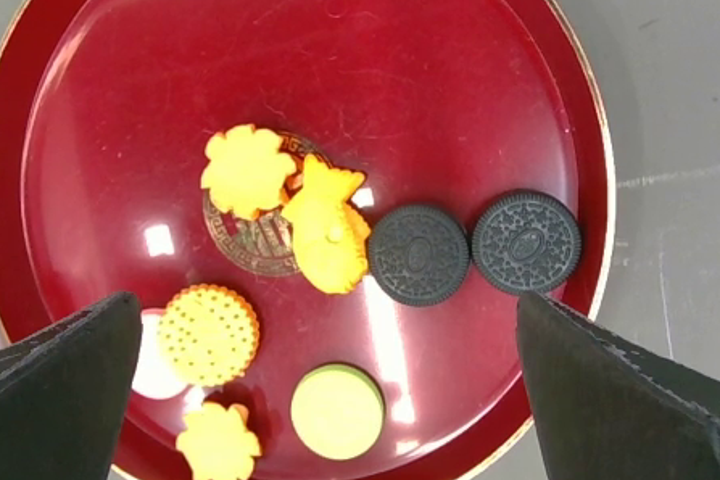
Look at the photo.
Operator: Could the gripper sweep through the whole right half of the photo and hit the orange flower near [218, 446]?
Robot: No
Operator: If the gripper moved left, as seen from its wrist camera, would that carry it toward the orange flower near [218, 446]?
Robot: Yes
